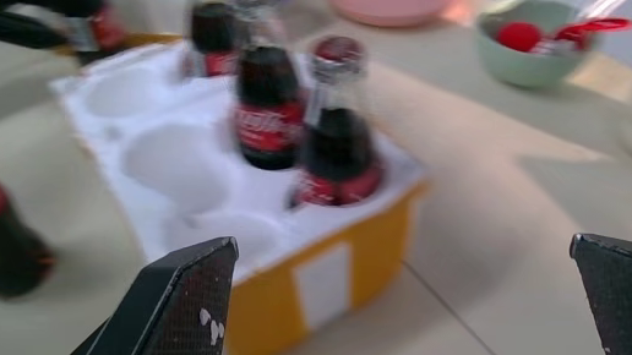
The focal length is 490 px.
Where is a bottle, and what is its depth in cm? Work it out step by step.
Pixel: (270, 99)
Opposite edges: (236, 76), (295, 75)
Span in the image = √((295 - 236)² + (76 - 75)²) = 59 px
True span ≈ 3.9 cm
Distance = focal length × true span / span in the image = 490 × 3.9 / 59 = 32.4 cm
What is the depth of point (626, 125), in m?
0.447
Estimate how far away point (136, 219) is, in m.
0.285
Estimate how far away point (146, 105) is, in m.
0.380
